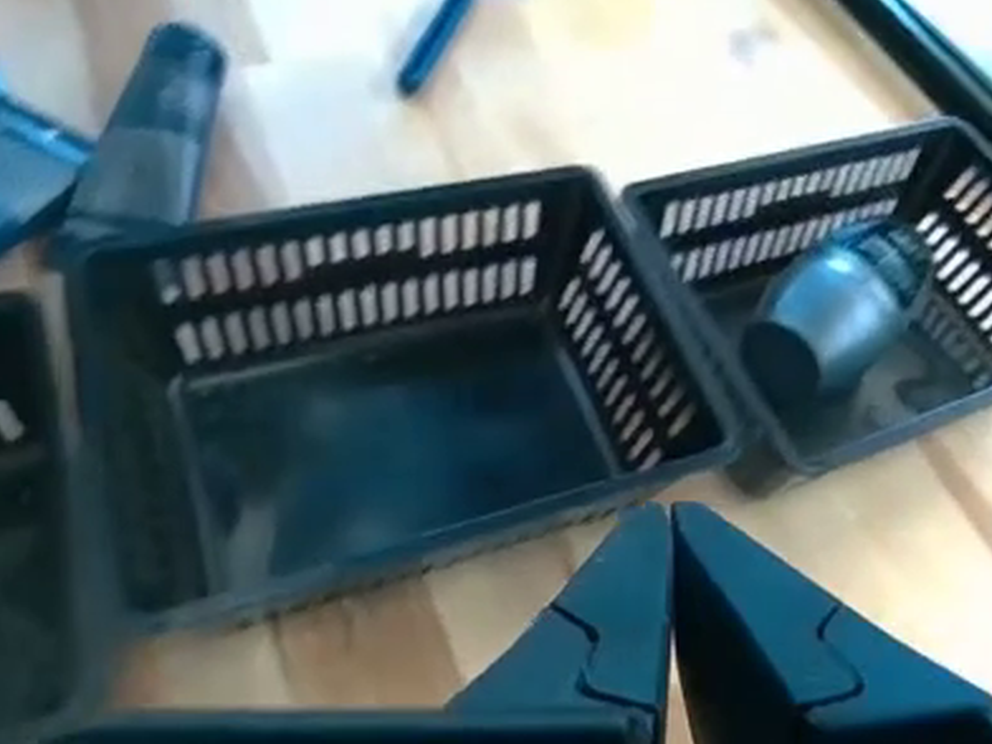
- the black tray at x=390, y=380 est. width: 15.1 centimetres
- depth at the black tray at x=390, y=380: 26.6 centimetres
